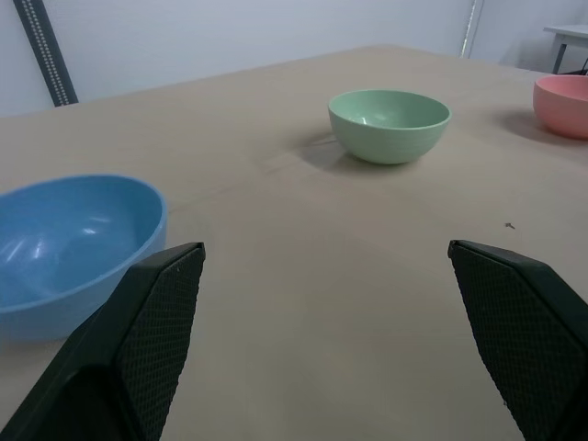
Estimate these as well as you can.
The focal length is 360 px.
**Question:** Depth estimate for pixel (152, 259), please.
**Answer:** 8.3 centimetres, roughly.

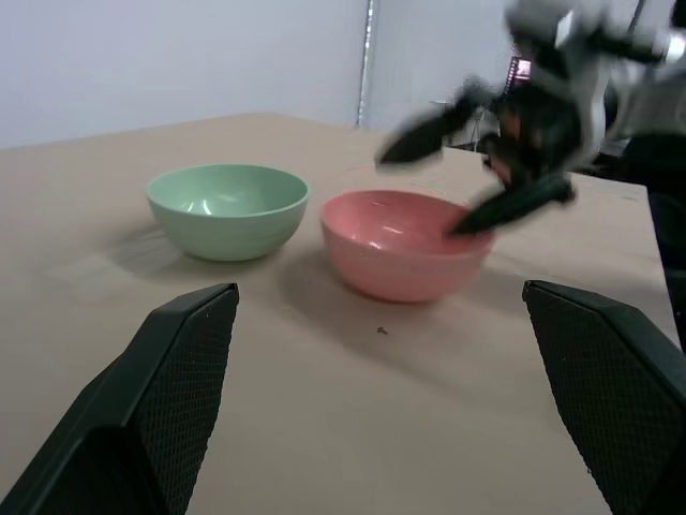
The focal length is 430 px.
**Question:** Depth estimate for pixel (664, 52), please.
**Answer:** 21.6 centimetres, roughly.

